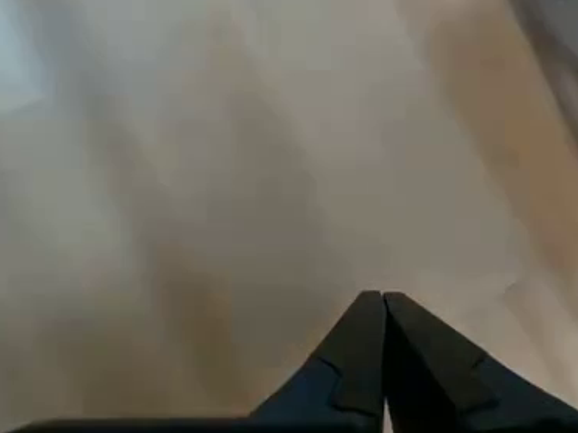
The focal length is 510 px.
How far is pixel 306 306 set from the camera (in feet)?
0.372

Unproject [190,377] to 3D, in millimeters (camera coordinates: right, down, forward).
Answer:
(-20, 33, 106)

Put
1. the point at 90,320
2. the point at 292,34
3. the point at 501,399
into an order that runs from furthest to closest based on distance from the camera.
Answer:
the point at 292,34
the point at 90,320
the point at 501,399

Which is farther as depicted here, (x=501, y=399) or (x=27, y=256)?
(x=27, y=256)

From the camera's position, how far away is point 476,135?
0.131 meters

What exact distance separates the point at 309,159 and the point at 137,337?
2.15 inches

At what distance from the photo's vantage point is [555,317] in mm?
124

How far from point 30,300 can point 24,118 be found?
3.7cm

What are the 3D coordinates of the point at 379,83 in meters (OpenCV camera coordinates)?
(0.024, -0.034, 0.128)

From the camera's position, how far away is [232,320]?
0.110 metres

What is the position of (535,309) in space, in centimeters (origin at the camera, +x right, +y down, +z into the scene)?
(6.3, 2.4, 12.3)

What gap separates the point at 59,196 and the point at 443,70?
0.322ft

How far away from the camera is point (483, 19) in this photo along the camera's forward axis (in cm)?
13.9

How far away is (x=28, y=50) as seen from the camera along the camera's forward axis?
113mm

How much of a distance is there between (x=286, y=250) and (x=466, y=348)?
0.051m

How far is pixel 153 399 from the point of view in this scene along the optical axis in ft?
0.341

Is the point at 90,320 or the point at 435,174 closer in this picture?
the point at 90,320

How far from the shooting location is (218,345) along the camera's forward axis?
108 millimetres

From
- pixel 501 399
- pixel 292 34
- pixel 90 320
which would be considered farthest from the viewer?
pixel 292 34

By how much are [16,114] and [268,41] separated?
0.188ft

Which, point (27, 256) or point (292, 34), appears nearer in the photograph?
point (27, 256)

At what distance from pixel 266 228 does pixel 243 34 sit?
0.047 meters

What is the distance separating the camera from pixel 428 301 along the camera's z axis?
11.9 cm
